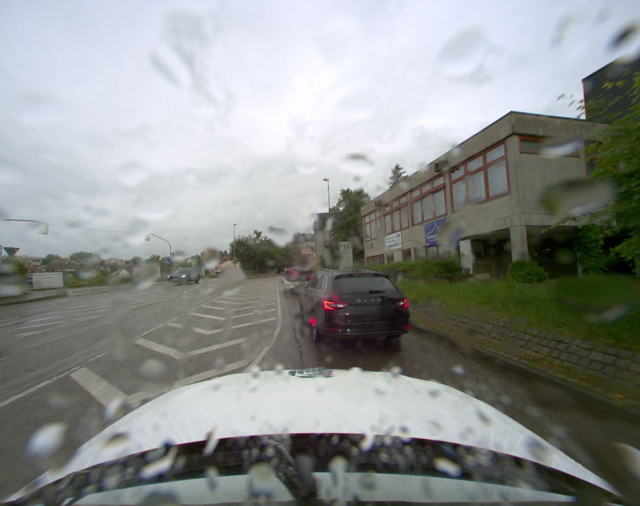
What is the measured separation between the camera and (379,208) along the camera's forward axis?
2437 cm

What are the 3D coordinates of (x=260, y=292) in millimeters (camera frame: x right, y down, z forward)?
(-3760, 2419, 17004)

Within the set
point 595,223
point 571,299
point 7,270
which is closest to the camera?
point 595,223

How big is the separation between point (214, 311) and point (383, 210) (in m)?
17.6

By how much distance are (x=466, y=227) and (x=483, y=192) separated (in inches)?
73.9

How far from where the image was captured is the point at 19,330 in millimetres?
7327

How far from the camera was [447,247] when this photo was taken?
1687cm

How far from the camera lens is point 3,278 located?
15460 millimetres

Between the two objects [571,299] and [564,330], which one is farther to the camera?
[571,299]

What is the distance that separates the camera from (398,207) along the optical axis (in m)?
21.2

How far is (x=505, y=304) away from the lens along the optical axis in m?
5.57

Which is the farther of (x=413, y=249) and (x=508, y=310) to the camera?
(x=413, y=249)

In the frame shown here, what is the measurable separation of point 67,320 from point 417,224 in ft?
61.2

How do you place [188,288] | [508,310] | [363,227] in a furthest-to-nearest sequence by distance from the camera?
[363,227] → [188,288] → [508,310]

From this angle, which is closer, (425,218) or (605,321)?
(605,321)

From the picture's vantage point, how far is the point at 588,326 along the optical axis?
3.89 m

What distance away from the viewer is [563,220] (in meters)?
3.77

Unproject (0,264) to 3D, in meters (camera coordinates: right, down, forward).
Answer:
(-19.18, 0.66, 15.71)

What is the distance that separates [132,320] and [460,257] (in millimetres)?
15235

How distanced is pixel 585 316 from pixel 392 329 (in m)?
2.71

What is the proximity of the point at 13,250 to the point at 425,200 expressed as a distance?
1168 inches

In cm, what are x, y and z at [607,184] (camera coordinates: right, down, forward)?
(375, -88, 386)

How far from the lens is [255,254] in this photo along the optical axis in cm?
5660
